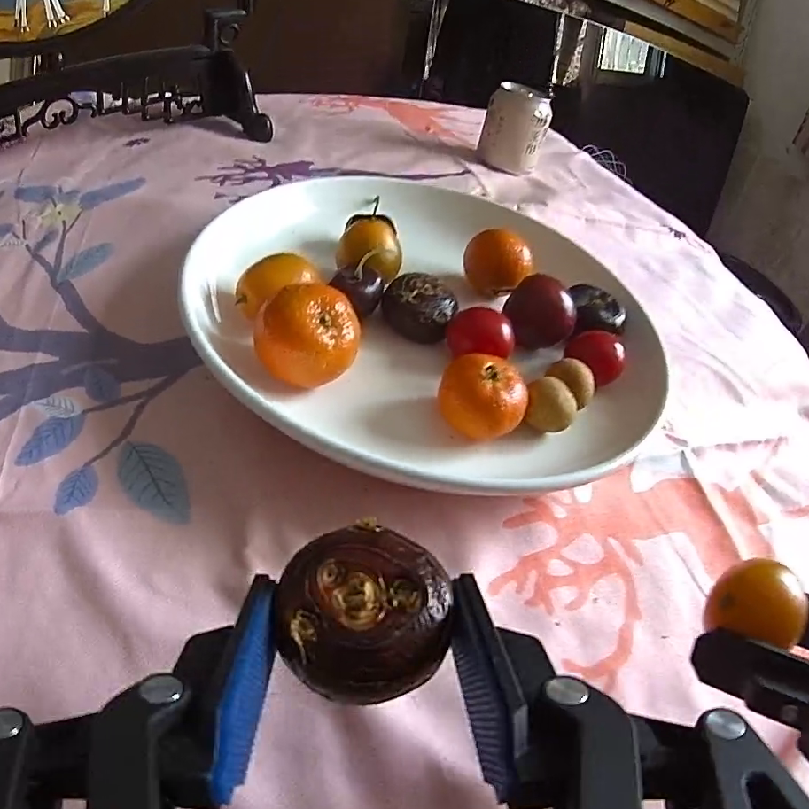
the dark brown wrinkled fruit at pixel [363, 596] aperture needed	36 mm
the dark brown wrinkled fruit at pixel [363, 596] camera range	109 mm
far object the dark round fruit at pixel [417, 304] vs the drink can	the drink can
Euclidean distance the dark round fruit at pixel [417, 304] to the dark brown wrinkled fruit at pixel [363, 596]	182 mm
